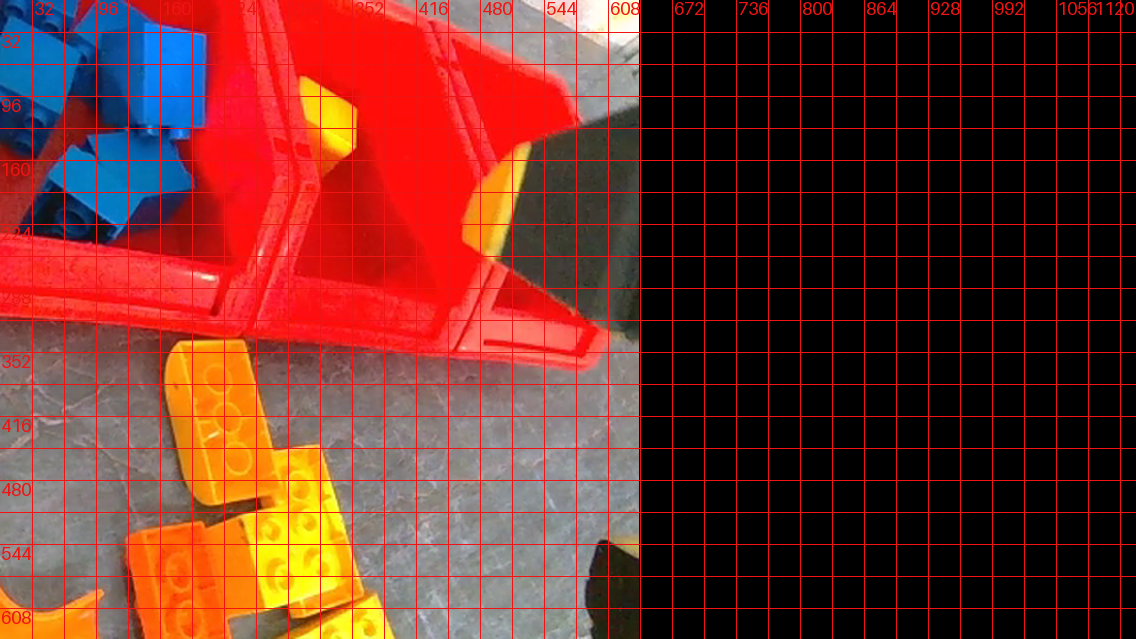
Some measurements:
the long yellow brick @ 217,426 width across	0.037m
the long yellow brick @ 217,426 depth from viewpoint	0.266m
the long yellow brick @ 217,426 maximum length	0.063m
